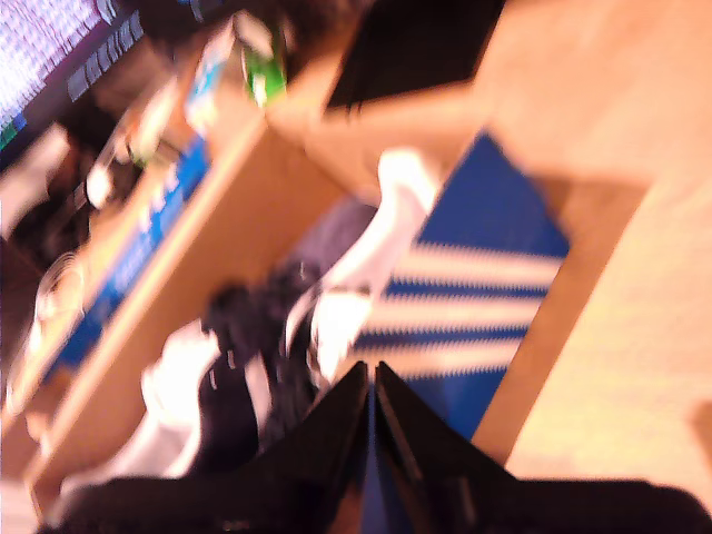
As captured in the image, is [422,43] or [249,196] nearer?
[249,196]

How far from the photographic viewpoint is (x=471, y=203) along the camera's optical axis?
22.2cm

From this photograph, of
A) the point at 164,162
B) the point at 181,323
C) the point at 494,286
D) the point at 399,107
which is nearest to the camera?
the point at 494,286

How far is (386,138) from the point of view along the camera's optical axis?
0.932 ft

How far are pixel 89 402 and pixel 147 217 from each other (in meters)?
0.239

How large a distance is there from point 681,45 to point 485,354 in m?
0.229

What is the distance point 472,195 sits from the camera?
0.221 meters

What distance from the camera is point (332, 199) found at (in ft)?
1.318

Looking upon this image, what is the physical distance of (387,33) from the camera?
1.745ft

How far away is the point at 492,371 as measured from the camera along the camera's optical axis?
10.51 inches

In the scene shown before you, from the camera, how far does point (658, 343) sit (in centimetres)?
23.7

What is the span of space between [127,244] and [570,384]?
17.09 inches

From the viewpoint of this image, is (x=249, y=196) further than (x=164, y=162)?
No

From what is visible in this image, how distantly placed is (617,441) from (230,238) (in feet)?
0.852

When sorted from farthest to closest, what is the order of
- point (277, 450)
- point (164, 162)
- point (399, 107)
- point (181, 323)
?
1. point (164, 162)
2. point (399, 107)
3. point (181, 323)
4. point (277, 450)

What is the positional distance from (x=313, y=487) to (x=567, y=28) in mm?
407

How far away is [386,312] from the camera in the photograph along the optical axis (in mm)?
204

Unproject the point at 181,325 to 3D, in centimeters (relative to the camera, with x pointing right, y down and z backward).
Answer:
(-12.2, 4.0, -34.3)

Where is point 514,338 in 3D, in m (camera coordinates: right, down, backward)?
(0.082, 0.039, -0.274)

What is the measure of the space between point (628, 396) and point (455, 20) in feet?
1.211

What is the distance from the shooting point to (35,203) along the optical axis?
888 millimetres

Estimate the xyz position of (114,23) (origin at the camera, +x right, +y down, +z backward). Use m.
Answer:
(-0.320, -0.314, -0.655)

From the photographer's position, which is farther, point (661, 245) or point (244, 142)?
point (244, 142)
